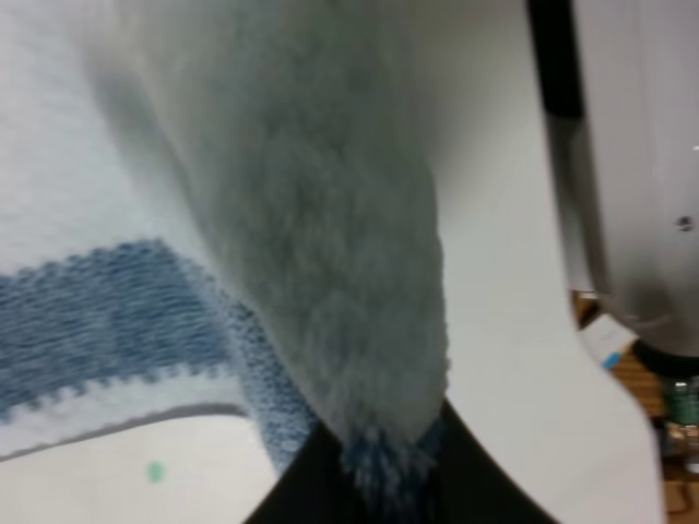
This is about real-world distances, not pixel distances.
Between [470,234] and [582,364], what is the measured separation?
6.5cm

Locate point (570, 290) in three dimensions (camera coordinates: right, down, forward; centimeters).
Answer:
(7.7, 1.1, 23.2)

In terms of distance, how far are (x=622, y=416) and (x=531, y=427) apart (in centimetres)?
3.4

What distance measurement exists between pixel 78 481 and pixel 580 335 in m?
0.18

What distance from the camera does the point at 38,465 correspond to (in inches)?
9.20

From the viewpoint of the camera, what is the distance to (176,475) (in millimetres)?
240

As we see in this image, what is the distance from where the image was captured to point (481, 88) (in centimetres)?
21.2

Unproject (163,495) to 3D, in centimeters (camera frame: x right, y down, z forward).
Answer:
(-6.7, 8.5, 24.2)

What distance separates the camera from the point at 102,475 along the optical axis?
23.8 cm

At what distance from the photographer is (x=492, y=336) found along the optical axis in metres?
0.23

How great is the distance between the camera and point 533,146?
8.59 inches

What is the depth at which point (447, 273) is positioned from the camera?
227mm

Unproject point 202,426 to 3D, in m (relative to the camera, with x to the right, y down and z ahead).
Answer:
(-0.051, 0.058, 0.234)

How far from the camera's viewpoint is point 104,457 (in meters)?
0.23

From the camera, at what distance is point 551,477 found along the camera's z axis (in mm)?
250

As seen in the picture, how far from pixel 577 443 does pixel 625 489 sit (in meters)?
0.03

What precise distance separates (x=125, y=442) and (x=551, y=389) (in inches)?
5.98
